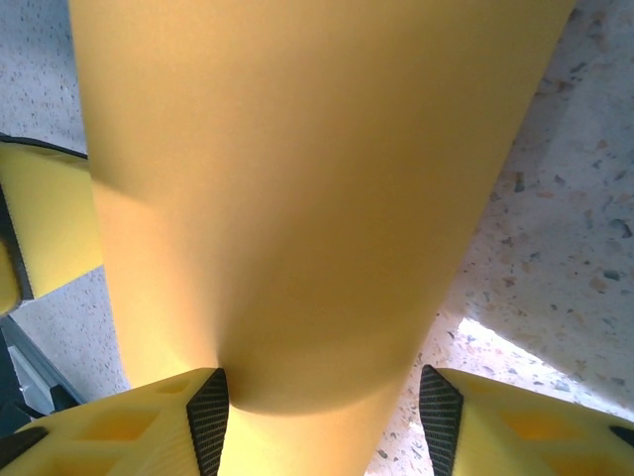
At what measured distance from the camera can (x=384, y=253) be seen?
8.7 cm

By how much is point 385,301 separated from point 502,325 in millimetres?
34

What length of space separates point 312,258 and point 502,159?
0.159ft

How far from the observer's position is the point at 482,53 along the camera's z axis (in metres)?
0.07

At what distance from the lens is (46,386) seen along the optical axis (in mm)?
475

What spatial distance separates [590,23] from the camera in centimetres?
7.4

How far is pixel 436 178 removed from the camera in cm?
8.1

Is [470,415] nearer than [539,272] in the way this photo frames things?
Yes

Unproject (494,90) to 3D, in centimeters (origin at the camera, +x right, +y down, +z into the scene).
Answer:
(3.5, -3.0, 7.5)

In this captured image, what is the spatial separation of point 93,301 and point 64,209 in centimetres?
19.0

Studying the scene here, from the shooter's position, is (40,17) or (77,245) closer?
(77,245)

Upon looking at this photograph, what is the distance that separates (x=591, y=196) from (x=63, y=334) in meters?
0.43

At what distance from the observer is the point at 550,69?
8.0 cm

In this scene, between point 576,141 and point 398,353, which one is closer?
point 576,141

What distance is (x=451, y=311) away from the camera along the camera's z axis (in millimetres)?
110

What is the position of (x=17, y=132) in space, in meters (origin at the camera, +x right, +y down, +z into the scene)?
(-0.230, -0.084, 0.293)

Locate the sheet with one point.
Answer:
[298,178]

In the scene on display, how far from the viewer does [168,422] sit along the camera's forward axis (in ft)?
0.21
